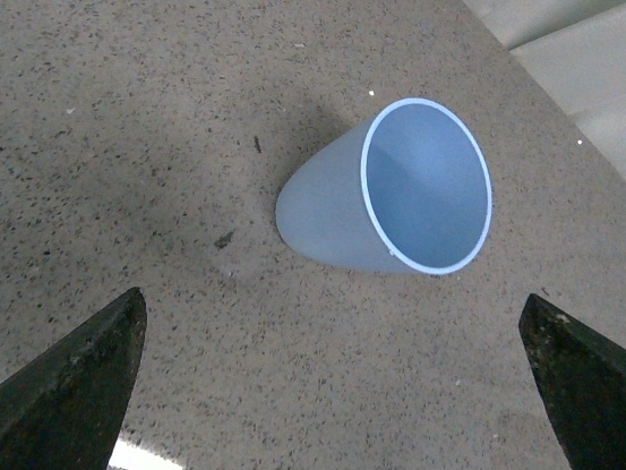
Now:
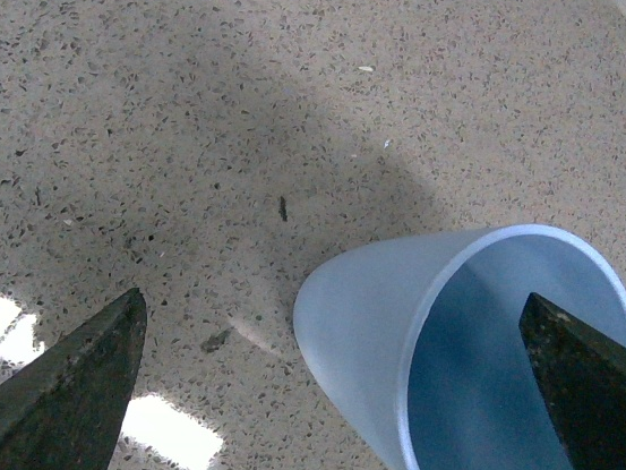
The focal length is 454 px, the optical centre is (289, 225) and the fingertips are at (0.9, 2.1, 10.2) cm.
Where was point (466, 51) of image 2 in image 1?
[365, 31]
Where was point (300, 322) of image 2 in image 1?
[281, 222]
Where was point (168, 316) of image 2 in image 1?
[188, 223]
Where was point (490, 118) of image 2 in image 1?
[388, 77]
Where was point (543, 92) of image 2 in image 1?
[421, 58]
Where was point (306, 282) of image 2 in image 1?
[280, 195]
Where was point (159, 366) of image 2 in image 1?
[187, 260]
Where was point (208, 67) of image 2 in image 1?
[192, 47]
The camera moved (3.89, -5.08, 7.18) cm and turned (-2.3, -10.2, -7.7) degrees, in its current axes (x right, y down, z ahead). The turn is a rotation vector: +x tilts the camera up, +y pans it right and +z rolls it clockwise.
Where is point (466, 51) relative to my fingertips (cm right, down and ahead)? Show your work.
Match in image 1: (365, 31)
Lens distortion: small
With the camera's turn undone = (365, 31) rotated by (2.3, 10.2, 7.7) degrees = (483, 17)
Shift in y = 17 - 51 = -34 px
Pixels from centre = 17 - 225 = -208 px
Depth = (focal length * move down - pixels from centre * move ahead) / shift = (454 * (-5.08) - (-208) * 7.18) / (-34) = (-2306.32 - (-1493.44)) / (-34) = -812.88 / (-34) = 23.9 cm
Right of the camera = (x - centre x) * depth / focal length = (466 - 289) * 23.9 / 454 = 9.3 cm
Down from the camera = (y - centre y) * depth / focal length = (51 - 225) * 23.9 / 454 = -9.2 cm
From the fingertips = (right, down, depth) - fingertips = (9.3, -9.2, 23.9) - (0.9, 2.1, 10.2) = (8.4, -11.3, 13.7) cm
Is that point where the fingertips would close? no
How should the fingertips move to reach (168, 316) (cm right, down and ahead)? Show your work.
Match in image 1: (188, 223)
Lens distortion: small
With the camera's turn undone = (188, 223) rotated by (2.3, 10.2, 7.7) degrees = (272, 197)
Shift in y = 197 - 316 = -119 px
Pixels from centre = 197 - 225 = -28 px
Depth = (focal length * move down - pixels from centre * move ahead) / shift = (454 * (-5.08) - (-28) * 7.18) / (-119) = (-2306.32 - (-201.04)) / (-119) = -2105.28 / (-119) = 17.7 cm
Right of the camera = (x - centre x) * depth / focal length = (168 - 289) * 17.7 / 454 = -4.7 cm
Down from the camera = (y - centre y) * depth / focal length = (316 - 225) * 17.7 / 454 = 3.5 cm
From the fingertips = (right, down, depth) - fingertips = (-4.7, 3.5, 17.7) - (0.9, 2.1, 10.2) = (-5.6, 1.4, 7.5) cm
Is that point where the fingertips would close? no
